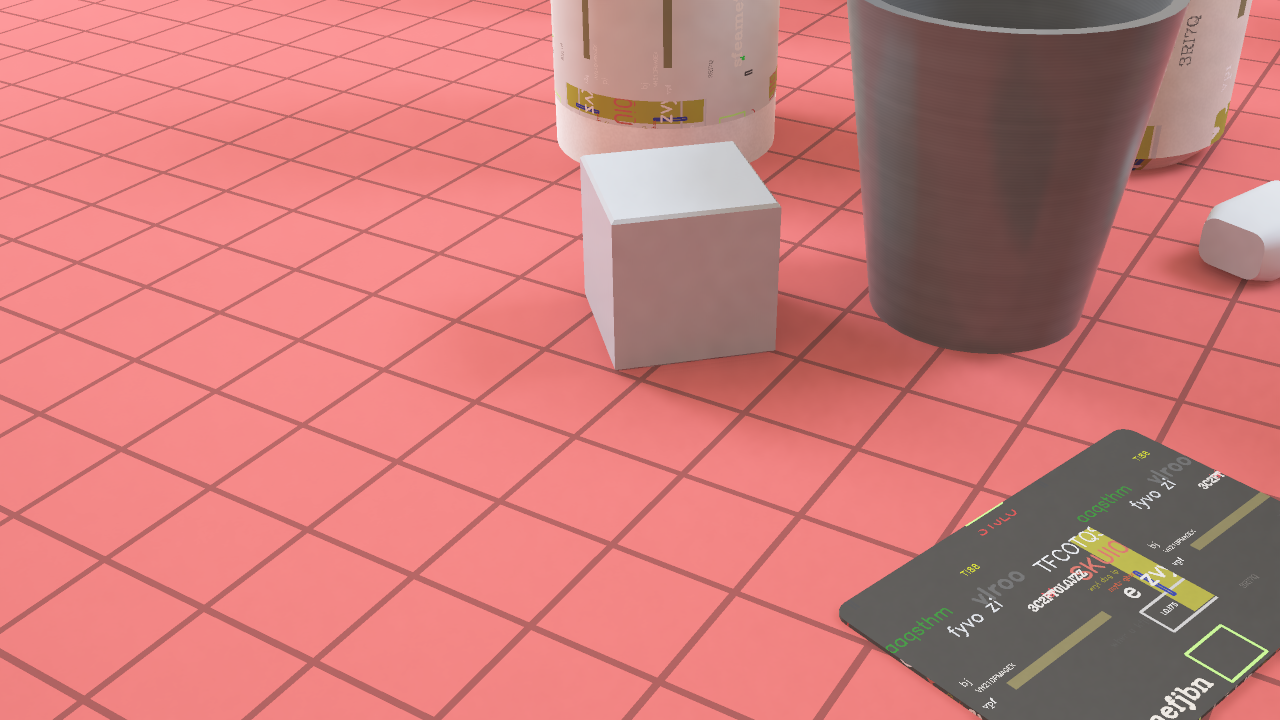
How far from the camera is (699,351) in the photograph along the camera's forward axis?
0.307m

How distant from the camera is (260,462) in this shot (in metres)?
0.278

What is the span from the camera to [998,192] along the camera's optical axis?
0.933 feet

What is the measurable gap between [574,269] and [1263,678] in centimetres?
18.5

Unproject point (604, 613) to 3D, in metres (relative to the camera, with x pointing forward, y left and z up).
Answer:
(0.238, 0.006, -0.043)

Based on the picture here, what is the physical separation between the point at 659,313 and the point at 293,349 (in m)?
0.084

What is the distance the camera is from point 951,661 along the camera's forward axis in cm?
22.6

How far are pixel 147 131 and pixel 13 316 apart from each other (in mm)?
116

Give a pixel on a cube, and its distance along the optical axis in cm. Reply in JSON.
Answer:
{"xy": [680, 254], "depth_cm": 29.4}

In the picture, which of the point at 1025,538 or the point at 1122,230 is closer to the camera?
the point at 1025,538

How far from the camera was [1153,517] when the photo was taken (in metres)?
0.258

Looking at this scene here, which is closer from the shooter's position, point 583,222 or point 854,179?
point 583,222

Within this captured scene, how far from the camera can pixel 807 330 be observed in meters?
0.320

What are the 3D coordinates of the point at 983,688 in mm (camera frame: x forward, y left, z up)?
(221, -54, -52)

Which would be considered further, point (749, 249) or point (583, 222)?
point (583, 222)

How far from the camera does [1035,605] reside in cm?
23.8

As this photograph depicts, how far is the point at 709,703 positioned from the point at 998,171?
12.7cm

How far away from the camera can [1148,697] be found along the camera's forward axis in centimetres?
21.9
